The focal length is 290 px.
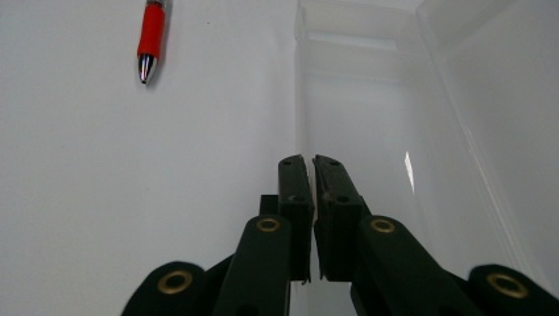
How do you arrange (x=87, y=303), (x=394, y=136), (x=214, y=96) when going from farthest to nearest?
(x=214, y=96)
(x=394, y=136)
(x=87, y=303)

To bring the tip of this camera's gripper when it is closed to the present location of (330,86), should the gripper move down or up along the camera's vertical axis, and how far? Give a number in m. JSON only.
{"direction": "up", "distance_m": 0.045}

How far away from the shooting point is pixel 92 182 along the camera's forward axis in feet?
0.43

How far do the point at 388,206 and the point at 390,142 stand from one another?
34 millimetres

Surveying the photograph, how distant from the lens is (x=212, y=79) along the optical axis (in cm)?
16.3

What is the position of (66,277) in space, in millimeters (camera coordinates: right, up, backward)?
(-83, -47, -111)

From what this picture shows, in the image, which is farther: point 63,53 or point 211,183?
point 63,53

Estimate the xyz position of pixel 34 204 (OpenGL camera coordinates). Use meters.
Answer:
(-0.106, -0.020, -0.123)

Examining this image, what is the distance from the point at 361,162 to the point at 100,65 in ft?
0.50

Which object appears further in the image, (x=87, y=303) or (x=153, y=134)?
(x=153, y=134)

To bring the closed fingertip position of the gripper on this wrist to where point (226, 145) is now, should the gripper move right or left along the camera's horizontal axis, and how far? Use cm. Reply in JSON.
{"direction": "left", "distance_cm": 3.5}

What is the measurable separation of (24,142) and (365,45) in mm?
187

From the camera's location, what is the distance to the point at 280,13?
194 millimetres

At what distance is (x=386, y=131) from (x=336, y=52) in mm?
61

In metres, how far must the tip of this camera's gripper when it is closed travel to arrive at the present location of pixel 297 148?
0.03

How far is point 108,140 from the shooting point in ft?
0.46

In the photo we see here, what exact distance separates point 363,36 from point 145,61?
0.13 metres

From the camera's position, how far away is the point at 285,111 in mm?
156

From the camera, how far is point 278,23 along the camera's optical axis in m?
0.19

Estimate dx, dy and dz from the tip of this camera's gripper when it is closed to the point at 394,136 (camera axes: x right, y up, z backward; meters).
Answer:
(0.045, 0.017, -0.022)

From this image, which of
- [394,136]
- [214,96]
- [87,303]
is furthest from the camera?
[214,96]

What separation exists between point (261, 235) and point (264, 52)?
137mm

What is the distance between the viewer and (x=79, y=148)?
137 mm

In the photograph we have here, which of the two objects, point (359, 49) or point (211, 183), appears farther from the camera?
point (359, 49)

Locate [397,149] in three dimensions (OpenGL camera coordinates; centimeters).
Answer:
(5.3, 0.4, -12.9)

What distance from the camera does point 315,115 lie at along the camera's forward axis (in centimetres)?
13.7

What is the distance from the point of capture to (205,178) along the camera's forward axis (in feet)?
0.44
